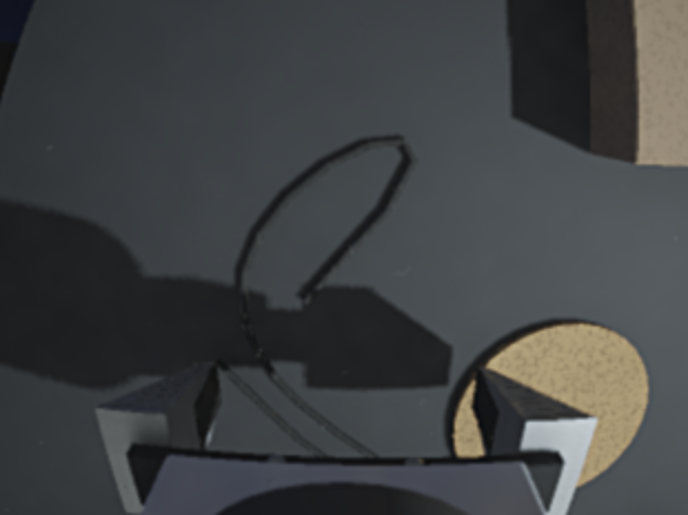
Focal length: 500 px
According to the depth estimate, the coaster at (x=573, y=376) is 18 cm from the camera.
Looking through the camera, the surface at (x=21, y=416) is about 20 cm away.
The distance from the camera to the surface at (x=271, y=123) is 16 cm.
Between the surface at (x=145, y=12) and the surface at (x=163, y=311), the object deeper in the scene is the surface at (x=163, y=311).
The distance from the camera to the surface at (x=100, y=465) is 20 cm.
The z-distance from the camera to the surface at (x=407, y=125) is 16 cm.
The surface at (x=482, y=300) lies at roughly 17 cm from the camera.
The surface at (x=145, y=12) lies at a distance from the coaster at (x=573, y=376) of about 21 cm.
